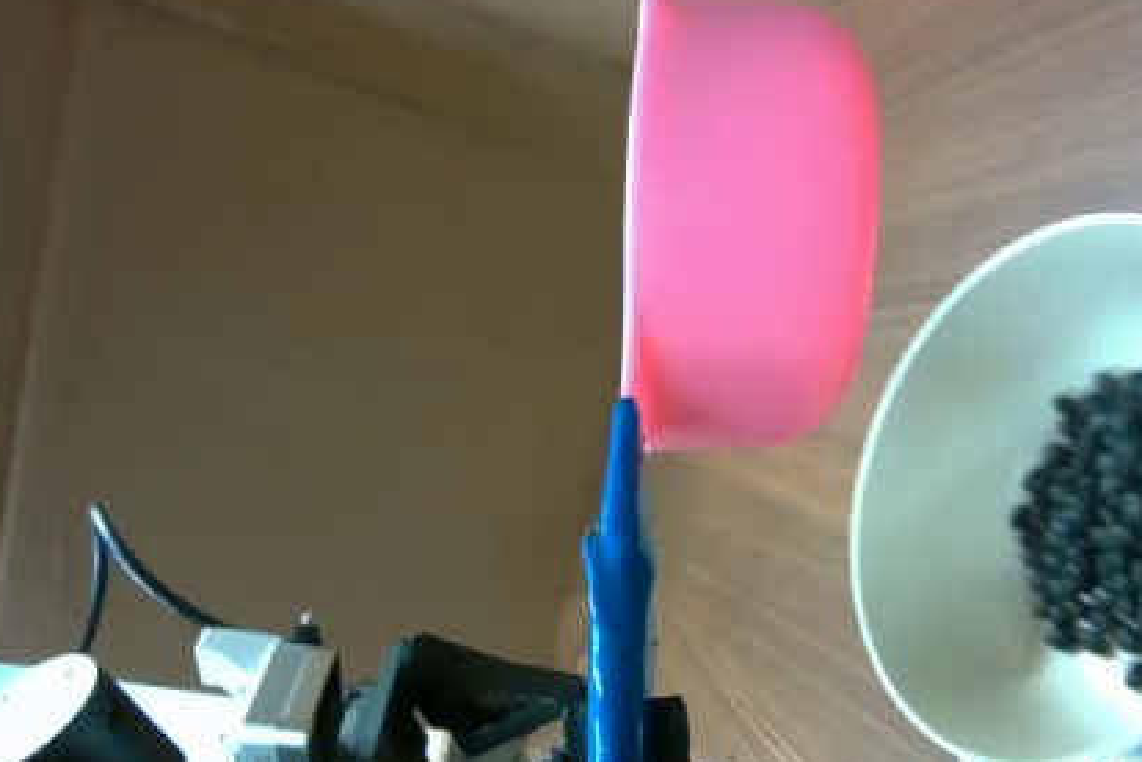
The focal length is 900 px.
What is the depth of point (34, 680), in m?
0.34
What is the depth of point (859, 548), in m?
0.34
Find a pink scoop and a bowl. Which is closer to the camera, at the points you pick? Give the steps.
Pink scoop: pixel (748, 191), depth ~ 12.3 cm
Bowl: pixel (1113, 291), depth ~ 29.0 cm
Depths: 12.3 < 29.0
Closer: pink scoop
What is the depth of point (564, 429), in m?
1.02
